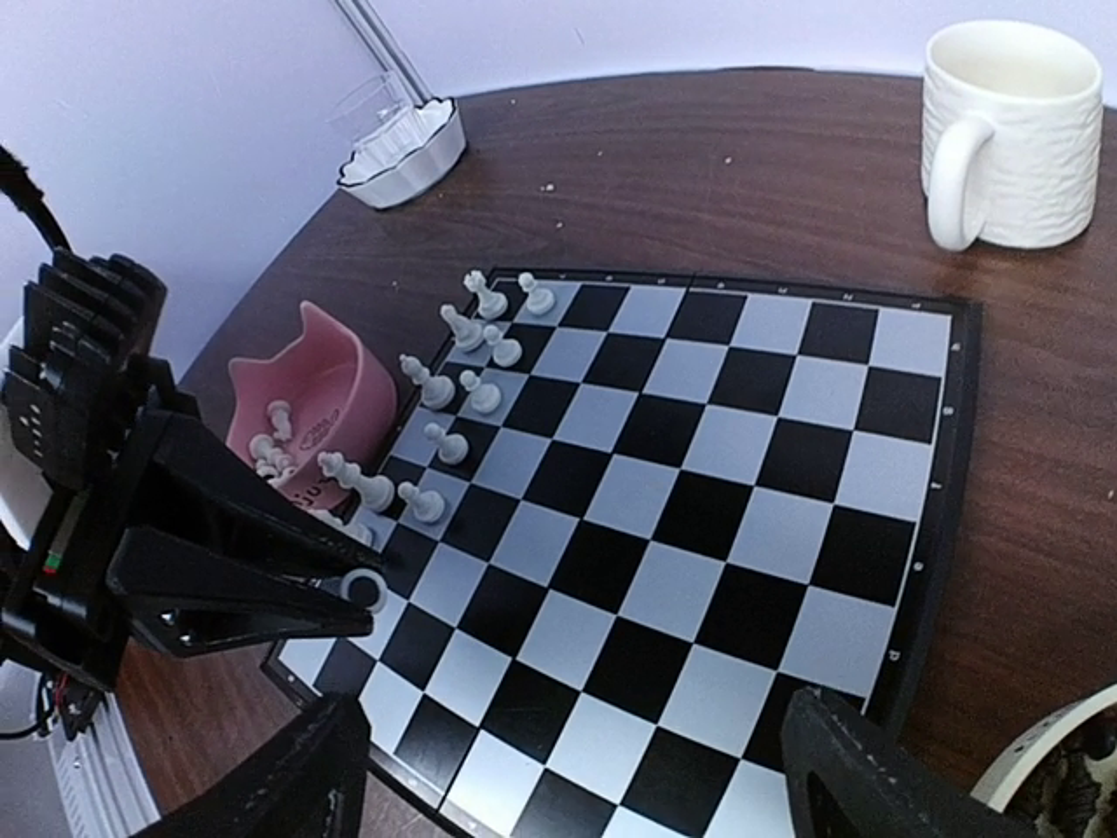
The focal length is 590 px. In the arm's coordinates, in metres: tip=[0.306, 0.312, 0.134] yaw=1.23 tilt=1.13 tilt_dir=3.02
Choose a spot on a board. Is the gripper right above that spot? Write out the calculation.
Board: pixel (700, 522)
Where the gripper would land: (714, 761)
Error right in the image ≈ 0.005 m (as if seen from straight overhead; perspective puts the point's pixel left of the landing spot)
Error up in the image ≈ 0.089 m
Image right, in the arm's axes = (cos(yaw), sin(yaw)) = (cos(1.23), sin(1.23)) = (0.334, 0.942)
Image up, in the arm's axes = (-sin(yaw), cos(yaw)) = (-0.942, 0.334)
Move = error right * image right + error up * image up = 0.005 * (0.334, 0.942) + 0.089 * (-0.942, 0.334) = (-0.082, 0.034) m
Goal = tip + move = (0.306, 0.312) + (-0.082, 0.034) = (0.224, 0.346) m
Length of the move = sqrt((-0.082)^2 + 0.034^2) = 0.089 m
Lined up (within 0.02 m)? 0.089 >= 0.02, so no
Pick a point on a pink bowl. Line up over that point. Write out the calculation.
Pink bowl: pixel (327, 393)
Where the gripper would land: (714, 761)
Error right in the image ≈ -0.234 m
Error up in the image ≈ 0.238 m
Image right, in the arm's axes = (cos(yaw), sin(yaw)) = (cos(1.23), sin(1.23)) = (0.334, 0.942)
Image up, in the arm's axes = (-sin(yaw), cos(yaw)) = (-0.942, 0.334)
Move = error right * image right + error up * image up = -0.234 * (0.334, 0.942) + 0.238 * (-0.942, 0.334) = (-0.302, -0.141) m
Goal = tip + move = (0.306, 0.312) + (-0.302, -0.141) = (0.004, 0.171) m
Length of the move = sqrt((-0.302)^2 + (-0.141)^2) = 0.333 m
Lined up before moving (within 0.02 m)? 0.333 >= 0.02, so no
